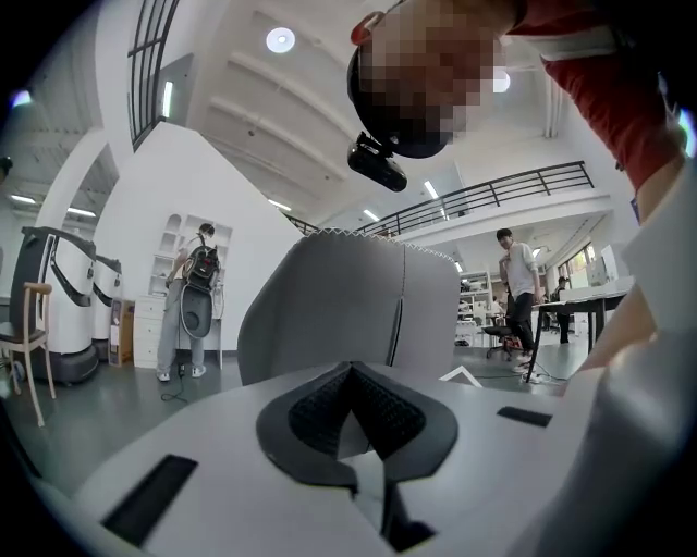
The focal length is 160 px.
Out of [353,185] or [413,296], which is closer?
[413,296]

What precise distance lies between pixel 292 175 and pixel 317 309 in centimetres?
722.8

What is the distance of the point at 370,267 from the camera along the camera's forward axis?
0.652ft

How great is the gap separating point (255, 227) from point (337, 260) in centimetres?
292.1

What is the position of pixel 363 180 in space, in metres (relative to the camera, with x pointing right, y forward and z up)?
(0.537, 5.580, 3.695)

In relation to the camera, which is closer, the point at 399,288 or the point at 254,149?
the point at 399,288

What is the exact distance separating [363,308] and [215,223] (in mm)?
2773

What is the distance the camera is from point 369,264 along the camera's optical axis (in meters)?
0.20

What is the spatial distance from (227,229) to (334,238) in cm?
273.6

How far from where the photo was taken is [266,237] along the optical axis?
265.2 centimetres

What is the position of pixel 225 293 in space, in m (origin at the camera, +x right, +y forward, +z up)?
(-1.761, 2.040, -0.206)

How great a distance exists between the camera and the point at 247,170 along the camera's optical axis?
5.13 m

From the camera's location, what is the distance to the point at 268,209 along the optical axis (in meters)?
2.73

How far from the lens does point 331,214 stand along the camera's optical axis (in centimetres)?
683.5

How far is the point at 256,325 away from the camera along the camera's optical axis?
0.602ft

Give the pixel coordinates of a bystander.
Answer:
(172, 331)

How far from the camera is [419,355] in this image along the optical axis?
0.23 m
